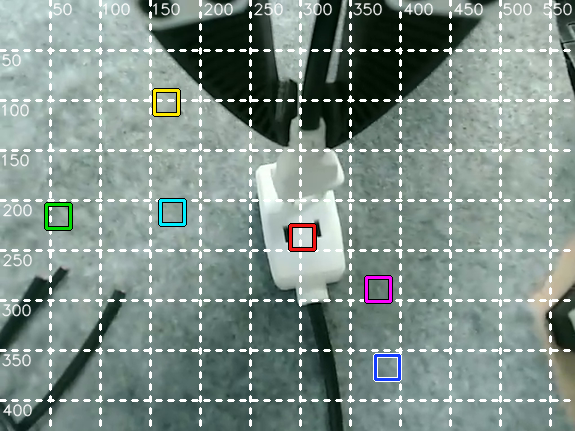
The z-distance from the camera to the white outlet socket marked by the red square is 0.15 m.
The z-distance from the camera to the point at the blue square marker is 0.15 m.
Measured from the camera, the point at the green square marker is 0.18 m away.
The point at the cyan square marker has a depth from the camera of 0.17 m.
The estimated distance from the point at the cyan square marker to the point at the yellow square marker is 0.06 m.
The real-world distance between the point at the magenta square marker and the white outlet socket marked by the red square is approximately 0.04 m.
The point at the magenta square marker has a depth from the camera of 0.16 m.
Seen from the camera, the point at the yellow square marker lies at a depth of 0.19 m.
